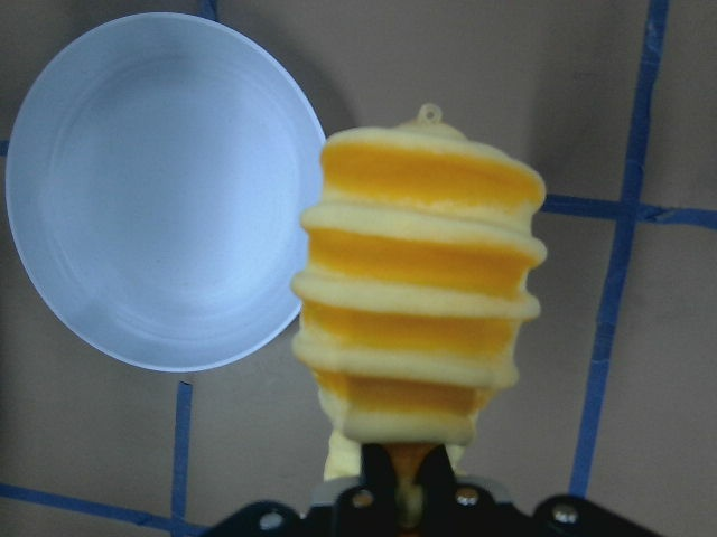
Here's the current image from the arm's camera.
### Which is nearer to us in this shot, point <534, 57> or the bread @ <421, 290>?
the bread @ <421, 290>

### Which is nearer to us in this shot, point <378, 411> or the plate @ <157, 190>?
point <378, 411>

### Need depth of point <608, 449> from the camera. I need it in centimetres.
29.9 cm

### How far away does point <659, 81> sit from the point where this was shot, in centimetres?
26.9 cm

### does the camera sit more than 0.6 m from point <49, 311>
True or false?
false

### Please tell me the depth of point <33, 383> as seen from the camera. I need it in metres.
0.353 m

